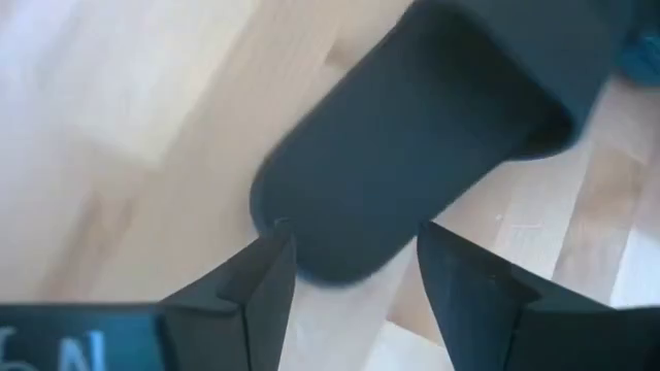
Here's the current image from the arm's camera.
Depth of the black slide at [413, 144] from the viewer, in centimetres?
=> 18.7 centimetres.
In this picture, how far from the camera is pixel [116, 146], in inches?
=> 6.4 inches.
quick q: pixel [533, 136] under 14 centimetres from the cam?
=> No.
